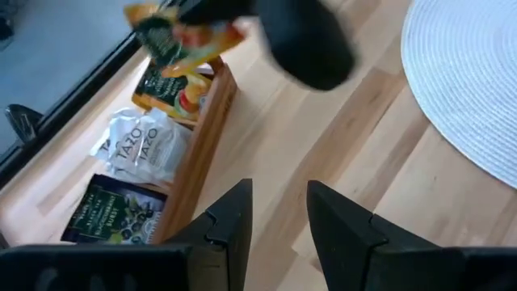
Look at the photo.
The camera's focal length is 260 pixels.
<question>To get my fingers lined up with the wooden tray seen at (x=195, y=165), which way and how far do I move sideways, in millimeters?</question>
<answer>left by 81</answer>
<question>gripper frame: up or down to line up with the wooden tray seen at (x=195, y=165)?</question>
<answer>down</answer>
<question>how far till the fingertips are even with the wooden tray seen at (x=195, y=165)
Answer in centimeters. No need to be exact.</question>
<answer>16</answer>
